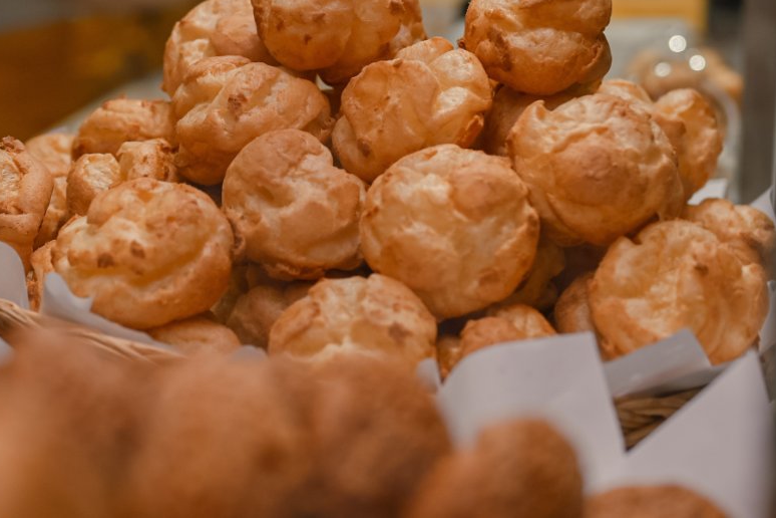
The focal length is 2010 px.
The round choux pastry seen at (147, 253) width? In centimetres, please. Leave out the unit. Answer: 7.9
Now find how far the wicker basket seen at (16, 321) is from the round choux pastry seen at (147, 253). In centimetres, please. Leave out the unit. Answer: 6.5
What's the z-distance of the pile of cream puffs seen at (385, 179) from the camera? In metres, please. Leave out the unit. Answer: 0.910
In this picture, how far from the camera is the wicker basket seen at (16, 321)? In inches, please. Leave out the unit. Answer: 34.7
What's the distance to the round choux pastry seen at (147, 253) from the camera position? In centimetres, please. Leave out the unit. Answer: 88.3
